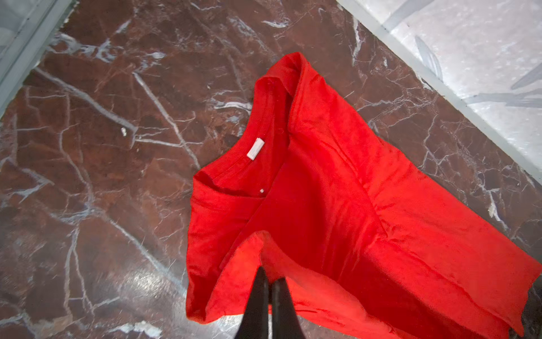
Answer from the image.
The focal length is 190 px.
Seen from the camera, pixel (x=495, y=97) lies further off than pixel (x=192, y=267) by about 0.10 meters.
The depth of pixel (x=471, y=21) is 0.25 meters.
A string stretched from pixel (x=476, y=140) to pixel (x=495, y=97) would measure 0.07 meters.
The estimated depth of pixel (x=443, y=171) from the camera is 0.32 meters.
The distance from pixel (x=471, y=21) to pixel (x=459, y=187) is 0.24 meters.
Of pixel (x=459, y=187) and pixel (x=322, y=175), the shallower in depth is pixel (x=322, y=175).
